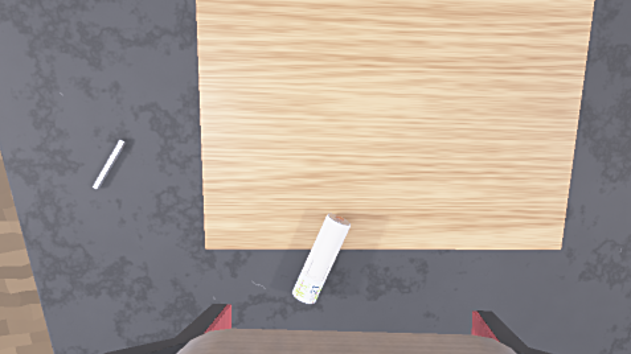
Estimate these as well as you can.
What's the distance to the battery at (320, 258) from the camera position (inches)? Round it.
The battery at (320, 258) sits about 14 inches away.
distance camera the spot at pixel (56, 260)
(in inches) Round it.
The camera is 15 inches from the spot at pixel (56, 260).
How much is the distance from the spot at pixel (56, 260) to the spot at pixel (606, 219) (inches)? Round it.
Straight line: 16 inches.
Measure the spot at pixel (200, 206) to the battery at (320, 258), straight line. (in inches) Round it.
Roughly 4 inches.
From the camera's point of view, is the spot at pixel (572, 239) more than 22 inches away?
no
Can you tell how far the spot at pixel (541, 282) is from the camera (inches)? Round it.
15 inches, roughly.
